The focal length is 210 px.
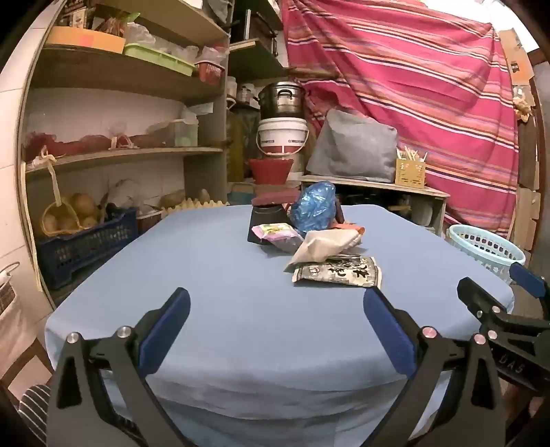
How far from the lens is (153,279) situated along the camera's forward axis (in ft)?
0.896

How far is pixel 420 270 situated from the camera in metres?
0.276

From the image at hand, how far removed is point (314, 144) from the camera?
120.8 cm

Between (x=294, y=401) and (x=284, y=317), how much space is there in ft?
0.300

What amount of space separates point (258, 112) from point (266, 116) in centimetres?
17.7

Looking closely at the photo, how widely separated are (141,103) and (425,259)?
43.09 inches

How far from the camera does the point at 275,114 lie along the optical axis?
43.06 inches

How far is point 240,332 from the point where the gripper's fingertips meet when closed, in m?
0.097

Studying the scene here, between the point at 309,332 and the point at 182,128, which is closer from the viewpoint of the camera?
the point at 309,332

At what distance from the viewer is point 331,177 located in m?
1.105

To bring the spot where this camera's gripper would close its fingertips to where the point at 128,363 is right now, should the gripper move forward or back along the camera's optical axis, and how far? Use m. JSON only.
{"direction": "back", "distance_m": 0.084}

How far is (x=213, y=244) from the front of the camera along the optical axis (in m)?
0.398

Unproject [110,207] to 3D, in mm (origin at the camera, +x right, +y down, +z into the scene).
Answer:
(-591, -67, 587)

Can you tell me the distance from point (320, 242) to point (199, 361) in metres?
0.207

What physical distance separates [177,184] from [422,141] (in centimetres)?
145.8

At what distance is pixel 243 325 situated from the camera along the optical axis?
0.198 metres

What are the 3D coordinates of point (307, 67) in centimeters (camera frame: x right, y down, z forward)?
(22.5, -109.8, 116.0)

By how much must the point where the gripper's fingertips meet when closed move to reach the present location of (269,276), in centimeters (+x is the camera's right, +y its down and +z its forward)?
(-0.8, 3.6, 15.9)

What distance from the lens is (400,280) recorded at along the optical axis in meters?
0.260

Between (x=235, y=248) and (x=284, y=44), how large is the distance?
1.558m

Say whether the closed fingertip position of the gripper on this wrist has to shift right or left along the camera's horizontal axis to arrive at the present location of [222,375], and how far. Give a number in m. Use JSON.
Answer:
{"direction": "left", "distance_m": 0.043}

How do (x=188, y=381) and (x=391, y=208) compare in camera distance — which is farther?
(x=391, y=208)

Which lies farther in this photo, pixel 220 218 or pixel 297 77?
pixel 297 77

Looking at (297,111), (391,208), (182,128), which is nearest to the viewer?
(182,128)

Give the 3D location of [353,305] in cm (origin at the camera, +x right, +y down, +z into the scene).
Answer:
(9.1, 9.2, 22.2)

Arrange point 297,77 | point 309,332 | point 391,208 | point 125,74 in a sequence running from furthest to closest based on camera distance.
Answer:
point 297,77 > point 391,208 > point 125,74 > point 309,332

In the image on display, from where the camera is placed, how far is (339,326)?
0.192 m
